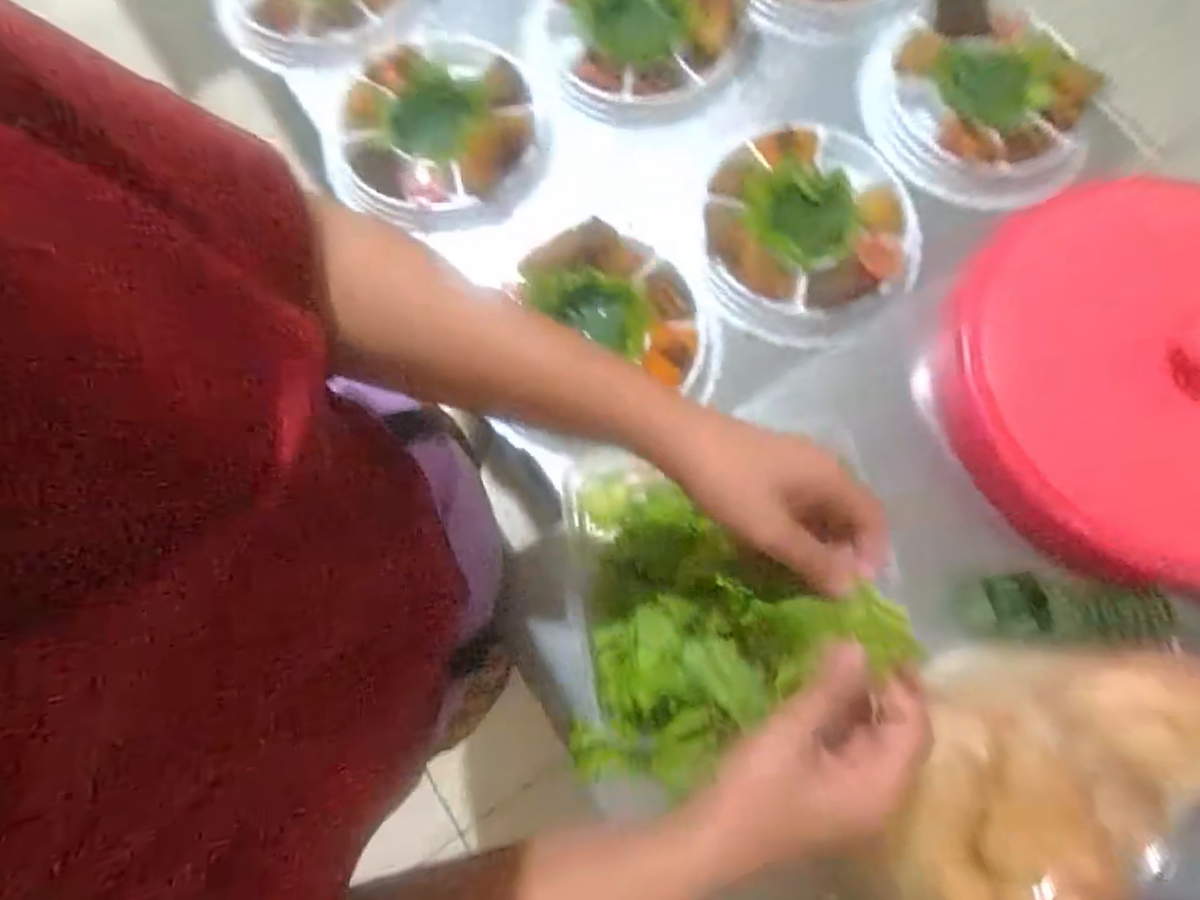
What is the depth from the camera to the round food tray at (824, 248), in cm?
60.0
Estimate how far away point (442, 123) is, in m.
0.623
